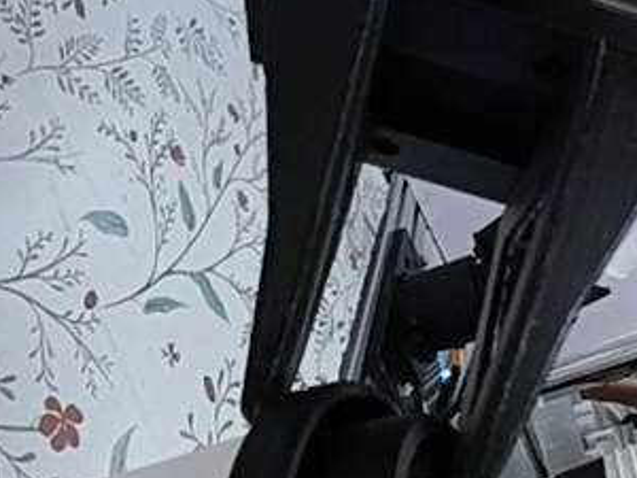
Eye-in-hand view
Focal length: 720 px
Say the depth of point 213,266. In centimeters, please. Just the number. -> 32.2
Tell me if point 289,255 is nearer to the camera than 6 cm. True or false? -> false
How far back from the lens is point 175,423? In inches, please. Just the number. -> 10.1
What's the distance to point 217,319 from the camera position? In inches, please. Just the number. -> 12.2
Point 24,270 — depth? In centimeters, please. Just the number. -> 21.2
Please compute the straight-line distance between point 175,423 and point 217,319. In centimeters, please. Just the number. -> 6.3
